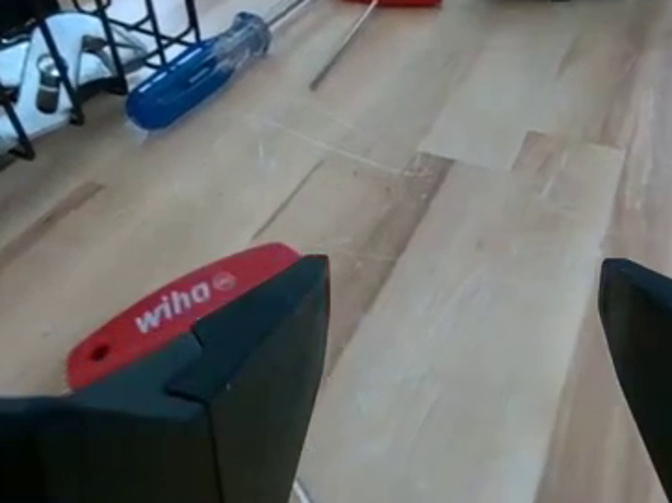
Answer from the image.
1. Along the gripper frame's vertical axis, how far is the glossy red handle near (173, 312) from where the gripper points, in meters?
down 0.051
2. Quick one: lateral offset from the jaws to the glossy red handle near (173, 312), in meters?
left 0.087
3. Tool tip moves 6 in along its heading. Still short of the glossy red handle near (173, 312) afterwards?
no
